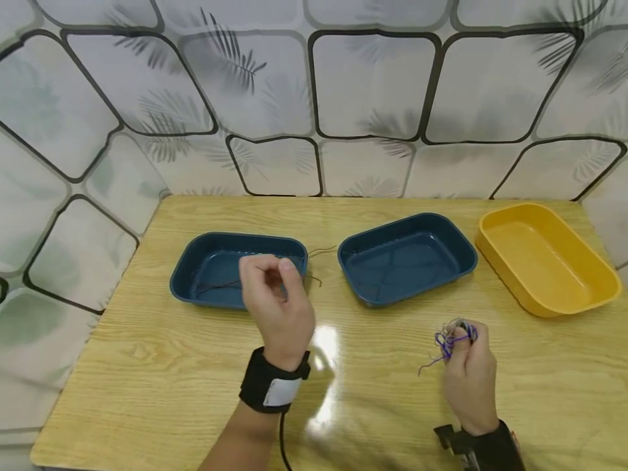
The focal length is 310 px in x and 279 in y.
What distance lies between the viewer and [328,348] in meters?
0.552

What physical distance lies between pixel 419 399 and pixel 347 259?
293mm

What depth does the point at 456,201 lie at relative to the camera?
0.721 meters

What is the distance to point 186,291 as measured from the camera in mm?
621

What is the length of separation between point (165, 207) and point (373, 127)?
1.783 feet

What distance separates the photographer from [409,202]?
73.4cm

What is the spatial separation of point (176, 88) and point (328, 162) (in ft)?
1.011

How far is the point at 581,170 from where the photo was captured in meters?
0.622

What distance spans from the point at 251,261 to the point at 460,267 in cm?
43.5

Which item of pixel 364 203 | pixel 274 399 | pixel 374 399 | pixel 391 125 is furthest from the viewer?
pixel 364 203

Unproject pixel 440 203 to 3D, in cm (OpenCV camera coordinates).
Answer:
(29.7, -8.4, 72.1)

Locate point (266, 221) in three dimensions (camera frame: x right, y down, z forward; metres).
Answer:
(-0.110, -0.036, 0.744)

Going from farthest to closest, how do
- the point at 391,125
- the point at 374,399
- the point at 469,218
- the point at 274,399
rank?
the point at 469,218 > the point at 391,125 > the point at 374,399 > the point at 274,399

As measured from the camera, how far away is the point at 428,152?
61.1cm

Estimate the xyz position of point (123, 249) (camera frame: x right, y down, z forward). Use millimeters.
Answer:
(-399, 32, 682)

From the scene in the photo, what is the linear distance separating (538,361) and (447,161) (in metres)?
0.434

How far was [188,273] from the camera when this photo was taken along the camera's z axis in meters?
0.628

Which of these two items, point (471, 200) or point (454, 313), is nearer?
point (454, 313)

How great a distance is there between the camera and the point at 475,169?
0.638 m

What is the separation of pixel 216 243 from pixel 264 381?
0.391 meters

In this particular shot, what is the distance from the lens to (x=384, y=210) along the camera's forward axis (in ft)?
2.383
